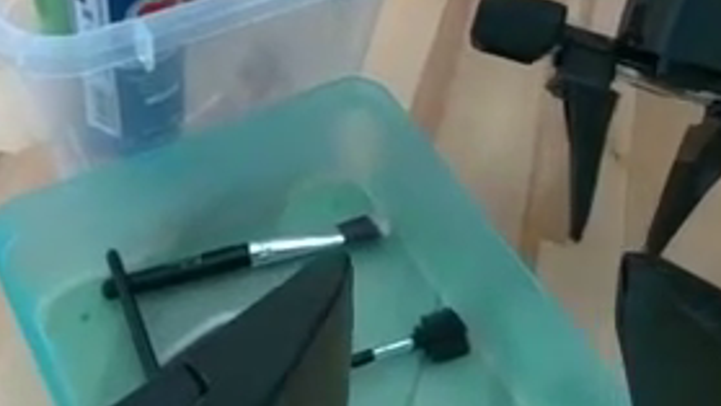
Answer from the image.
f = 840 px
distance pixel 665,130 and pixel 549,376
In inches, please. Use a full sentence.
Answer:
A straight line from pixel 665,130 to pixel 549,376 would be 8.0 in long.
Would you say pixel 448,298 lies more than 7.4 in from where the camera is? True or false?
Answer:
True.
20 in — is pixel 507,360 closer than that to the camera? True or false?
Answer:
True.
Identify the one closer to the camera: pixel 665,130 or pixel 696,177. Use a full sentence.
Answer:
Depth-wise, of pixel 665,130 and pixel 696,177, the nearer is pixel 696,177.
